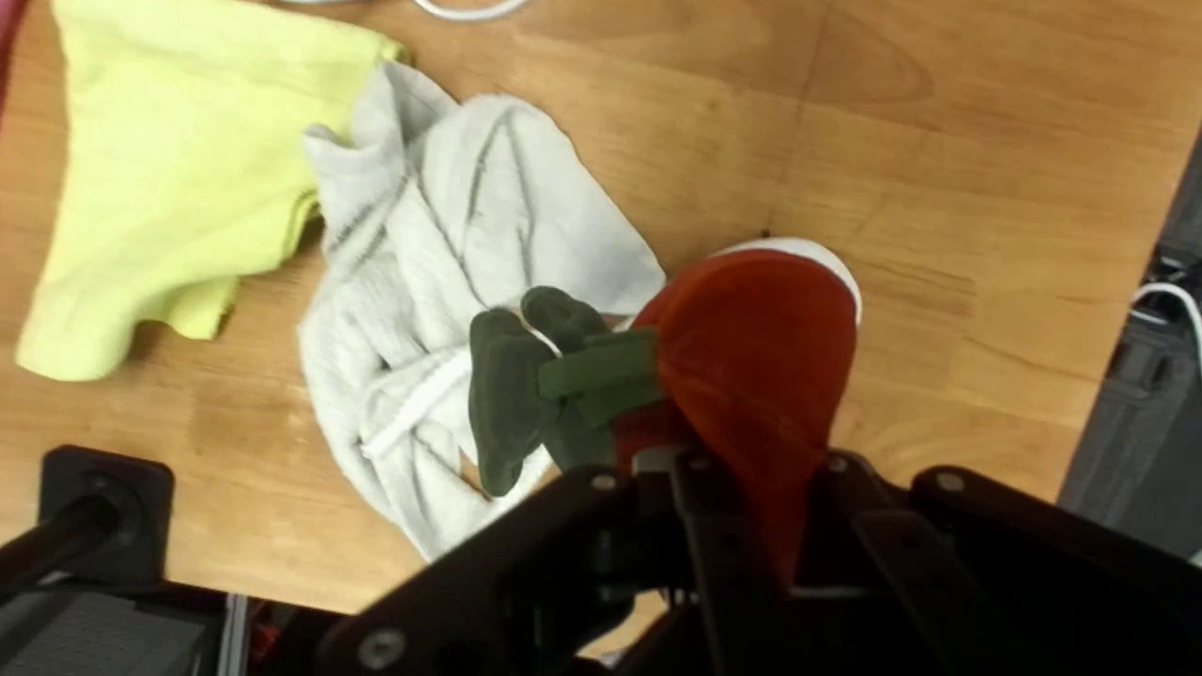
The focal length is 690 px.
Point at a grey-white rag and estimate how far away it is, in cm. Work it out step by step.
Position in the image: (441, 263)
Endpoints: (310, 396), (588, 173)
Size in pixels = sqrt((588 - 310)^2 + (396 - 173)^2) = 356 px
True size ≈ 20.4 cm
Depth = focal length * true size / size in pixels = 690 * 20.4 / 356 = 39.5 cm
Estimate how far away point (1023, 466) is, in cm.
44.8
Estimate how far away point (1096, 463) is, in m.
1.339
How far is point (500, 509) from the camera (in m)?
0.431
